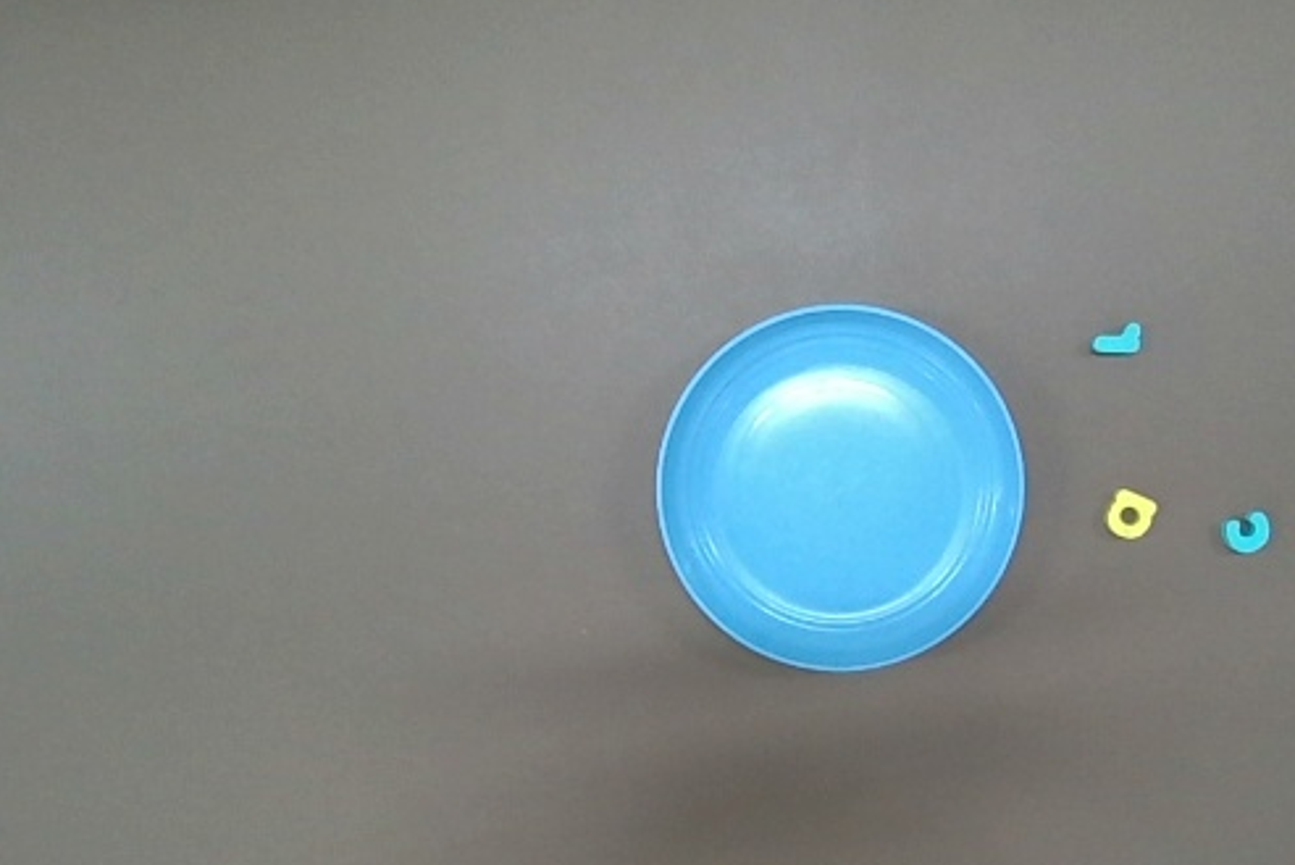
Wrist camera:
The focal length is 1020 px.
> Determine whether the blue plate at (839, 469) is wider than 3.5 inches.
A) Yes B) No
A
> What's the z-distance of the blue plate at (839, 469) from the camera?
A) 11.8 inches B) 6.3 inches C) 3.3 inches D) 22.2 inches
D
